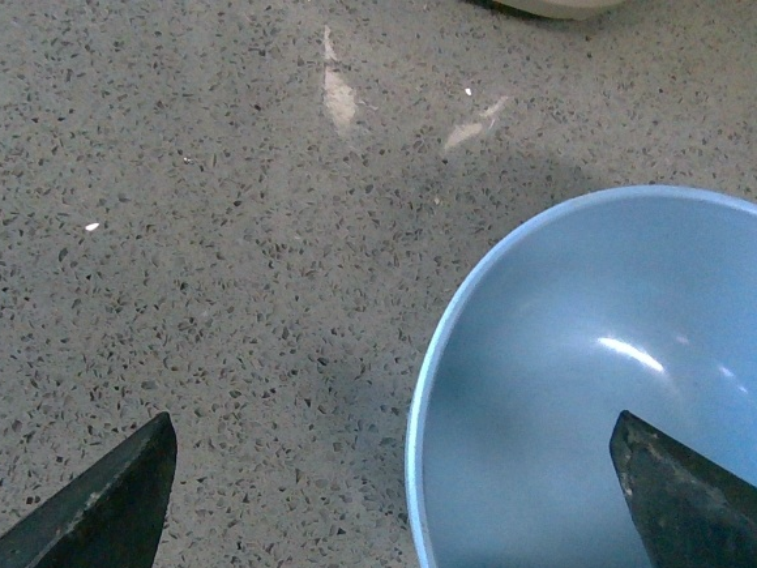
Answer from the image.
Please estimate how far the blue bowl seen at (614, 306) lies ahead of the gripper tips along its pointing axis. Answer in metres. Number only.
0.063
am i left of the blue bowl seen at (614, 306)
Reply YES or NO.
YES
